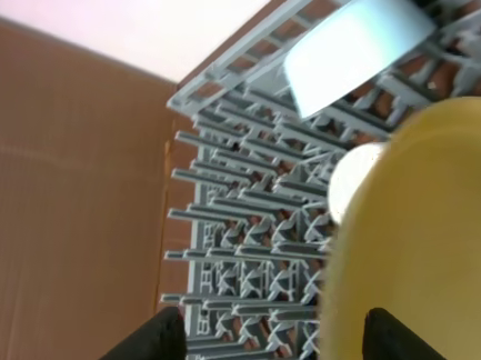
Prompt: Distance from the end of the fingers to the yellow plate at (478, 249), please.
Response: Estimated at 0.115 meters.

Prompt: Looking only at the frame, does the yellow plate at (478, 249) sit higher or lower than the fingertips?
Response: The yellow plate at (478, 249) is higher in the frame.

